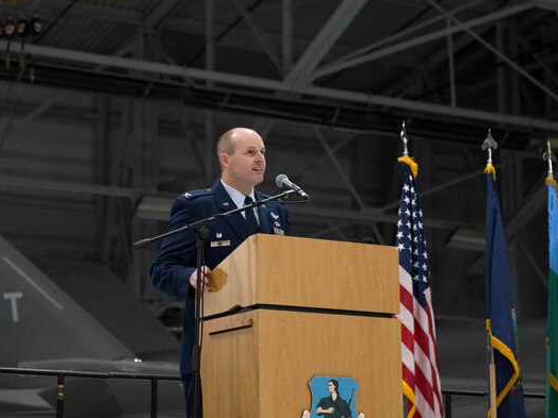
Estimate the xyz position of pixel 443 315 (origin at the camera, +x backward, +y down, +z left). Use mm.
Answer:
(-21177, 2041, -3153)

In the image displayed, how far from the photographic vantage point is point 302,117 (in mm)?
15373

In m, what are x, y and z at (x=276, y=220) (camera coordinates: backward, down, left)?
(-4.37, 0.05, 0.01)

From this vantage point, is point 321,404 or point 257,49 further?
point 257,49

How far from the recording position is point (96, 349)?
10922 mm

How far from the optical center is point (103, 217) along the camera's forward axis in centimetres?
2004

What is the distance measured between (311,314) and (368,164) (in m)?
18.7

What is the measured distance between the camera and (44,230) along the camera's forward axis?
19.8 metres

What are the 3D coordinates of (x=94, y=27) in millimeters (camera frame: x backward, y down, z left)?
(-18047, -3010, 3053)

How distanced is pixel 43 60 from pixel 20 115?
174 cm

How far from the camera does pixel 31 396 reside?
34.7 ft

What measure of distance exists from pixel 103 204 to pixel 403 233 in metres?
14.1

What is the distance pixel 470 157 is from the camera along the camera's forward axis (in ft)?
73.9

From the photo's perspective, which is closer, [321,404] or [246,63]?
[321,404]

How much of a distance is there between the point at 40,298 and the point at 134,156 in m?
7.75

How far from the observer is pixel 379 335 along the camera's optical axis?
3.74 metres

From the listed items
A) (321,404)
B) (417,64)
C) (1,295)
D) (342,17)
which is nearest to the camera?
(321,404)

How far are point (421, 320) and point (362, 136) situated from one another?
15.8m

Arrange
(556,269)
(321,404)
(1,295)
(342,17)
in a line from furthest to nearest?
(342,17), (1,295), (556,269), (321,404)

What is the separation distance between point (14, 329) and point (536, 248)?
12.1 m

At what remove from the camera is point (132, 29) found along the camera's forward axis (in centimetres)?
1827

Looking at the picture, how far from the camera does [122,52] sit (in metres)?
18.1

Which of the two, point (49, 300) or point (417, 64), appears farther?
point (417, 64)
